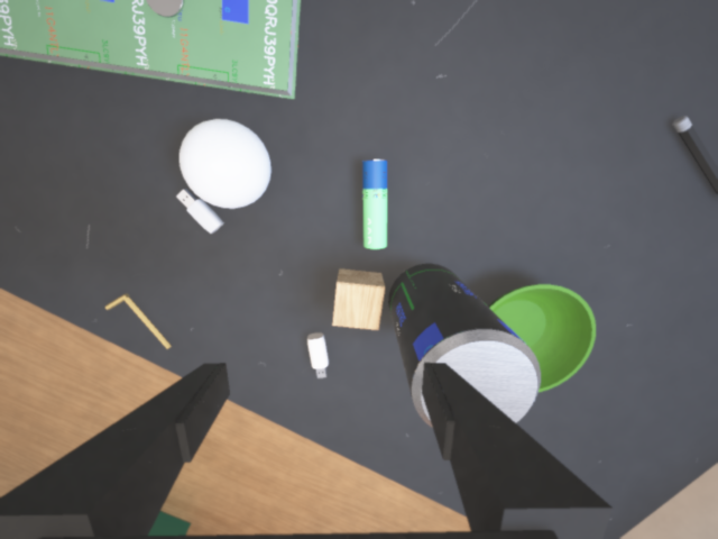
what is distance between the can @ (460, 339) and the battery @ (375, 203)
around 12.1 centimeters
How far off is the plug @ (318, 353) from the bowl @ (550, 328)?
around 20.9 centimeters
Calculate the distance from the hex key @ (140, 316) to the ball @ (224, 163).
around 17.5 centimeters
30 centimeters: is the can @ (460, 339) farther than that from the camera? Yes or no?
no
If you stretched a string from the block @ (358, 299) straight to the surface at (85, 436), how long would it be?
around 153.3 centimeters
